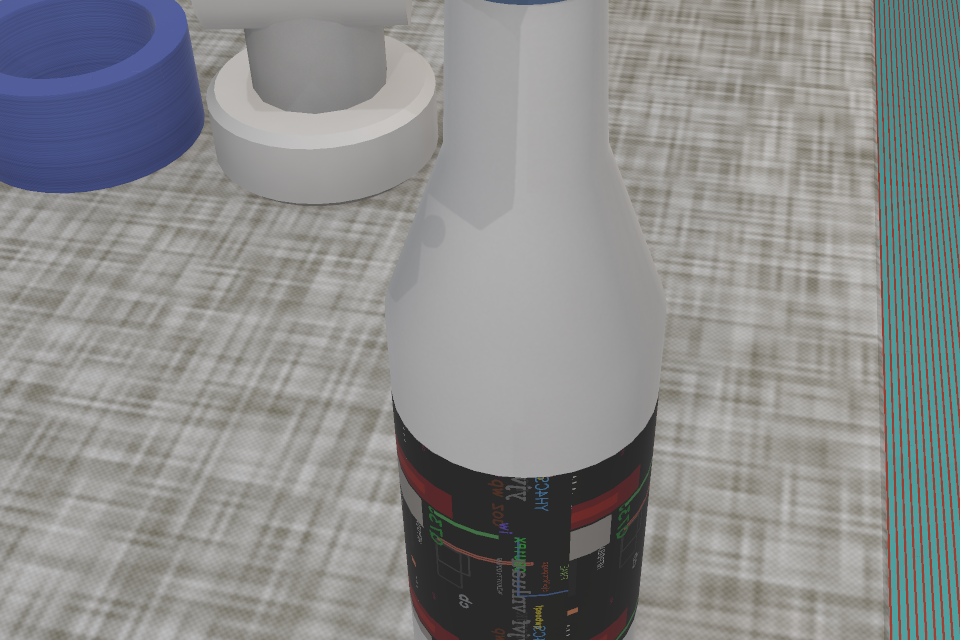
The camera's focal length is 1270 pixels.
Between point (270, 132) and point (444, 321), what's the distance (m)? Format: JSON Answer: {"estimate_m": 0.288}
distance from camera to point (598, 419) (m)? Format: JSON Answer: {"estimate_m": 0.257}
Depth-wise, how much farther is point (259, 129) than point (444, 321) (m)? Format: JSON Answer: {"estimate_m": 0.268}
